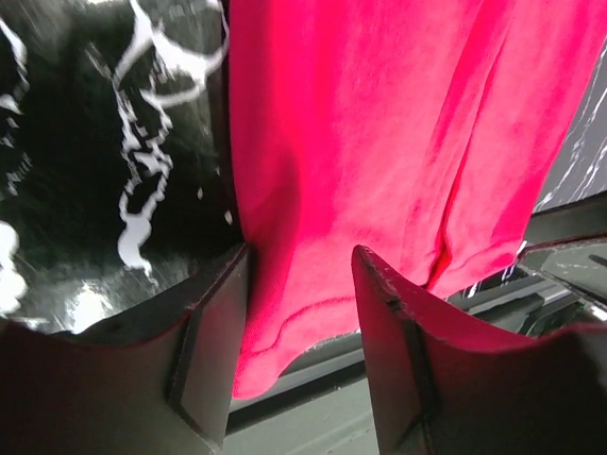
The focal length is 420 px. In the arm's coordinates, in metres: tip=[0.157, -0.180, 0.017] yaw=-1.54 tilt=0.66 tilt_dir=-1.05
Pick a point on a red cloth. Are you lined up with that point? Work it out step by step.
Red cloth: at (409, 80)
Spot straight below the gripper: (295, 254)
Offset right in the picture ≈ 0.057 m
Offset up in the picture ≈ 0.052 m
Picture right, in the arm's axes = (cos(yaw), sin(yaw)) = (cos(-1.54), sin(-1.54)) = (0.031, -1.000)
Picture up, in the arm's axes = (-sin(yaw), cos(yaw)) = (1.000, 0.031)
Move = offset right × picture right + offset up × picture up = 0.057 × (0.031, -1.000) + 0.052 × (1.000, 0.031) = (0.054, -0.055) m
New position = tip + move = (0.157, -0.180) + (0.054, -0.055) = (0.211, -0.235) m
Distance to move = √(0.054² + (-0.055)²) = 0.077 m
Lined up (within 0.02 m)? 0.077 ≥ 0.02, so no
